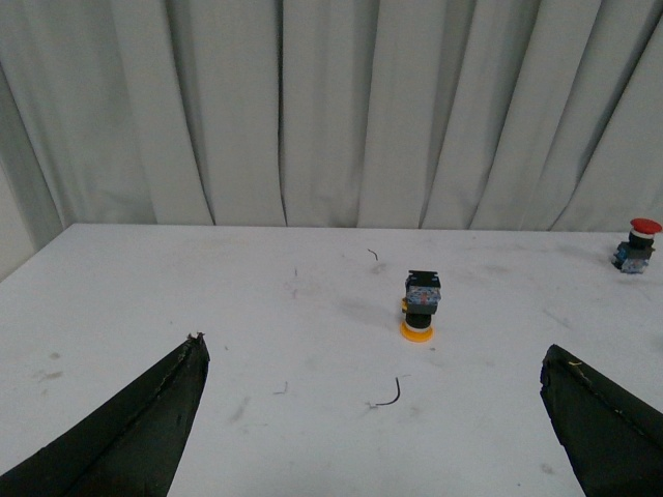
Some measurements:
what's the real distance the yellow button at (420, 307) to point (604, 327)
(Unit: millimeters) Roughly is fine. Number only. -> 249
what's the real distance point (267, 143) to point (605, 405)
(Unit: millimeters) Roughly is fine. Number only. -> 579
what's the real distance point (152, 327) to point (559, 268)
(Unit: millimeters) Roughly is fine. Number only. -> 574
what's the real distance point (334, 474) to point (407, 409)
(Unit: millimeters) Roughly is fine. Number only. -> 96
Which is nearer to the camera, would you say: point (334, 474) or the yellow button at (420, 307)? -> point (334, 474)
Point (152, 327) — depth? (Unit: millimeters) Roughly is fine. Number only. -> 487
